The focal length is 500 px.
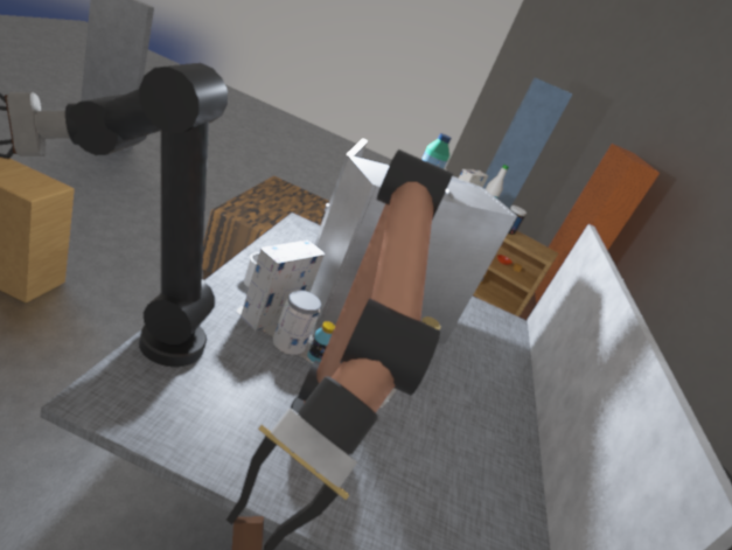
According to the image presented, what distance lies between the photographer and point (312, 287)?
133.6 cm

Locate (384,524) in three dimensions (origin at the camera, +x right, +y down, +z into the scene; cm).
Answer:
(3.4, 45.3, 91.4)

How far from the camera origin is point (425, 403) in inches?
48.99

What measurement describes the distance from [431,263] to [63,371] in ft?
4.422

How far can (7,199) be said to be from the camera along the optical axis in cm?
176.9

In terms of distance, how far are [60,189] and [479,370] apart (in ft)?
5.355

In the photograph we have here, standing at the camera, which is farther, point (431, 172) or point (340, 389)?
point (431, 172)

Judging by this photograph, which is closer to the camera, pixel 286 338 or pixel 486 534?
pixel 486 534

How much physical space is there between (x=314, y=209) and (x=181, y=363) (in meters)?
1.899

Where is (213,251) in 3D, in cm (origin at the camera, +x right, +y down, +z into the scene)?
(-76.0, -11.6, 251.0)

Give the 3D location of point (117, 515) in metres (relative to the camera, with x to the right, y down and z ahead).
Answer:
(-0.697, 0.674, 1.415)

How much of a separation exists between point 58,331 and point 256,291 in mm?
1132

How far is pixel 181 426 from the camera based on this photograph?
93.4 cm

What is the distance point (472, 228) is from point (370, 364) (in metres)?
0.812

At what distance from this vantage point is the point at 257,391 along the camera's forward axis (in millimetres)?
1076

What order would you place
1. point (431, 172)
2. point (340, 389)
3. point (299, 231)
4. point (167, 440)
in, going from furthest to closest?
1. point (299, 231)
2. point (167, 440)
3. point (431, 172)
4. point (340, 389)

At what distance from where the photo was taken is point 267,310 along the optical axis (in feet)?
4.027

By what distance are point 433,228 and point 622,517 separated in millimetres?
703

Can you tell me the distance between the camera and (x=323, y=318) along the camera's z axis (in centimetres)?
127.6

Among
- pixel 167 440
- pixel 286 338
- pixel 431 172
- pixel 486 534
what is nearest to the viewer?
pixel 431 172

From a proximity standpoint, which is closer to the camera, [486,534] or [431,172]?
[431,172]

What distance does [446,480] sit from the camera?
41.62 inches

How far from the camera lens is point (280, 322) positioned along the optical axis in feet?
3.902
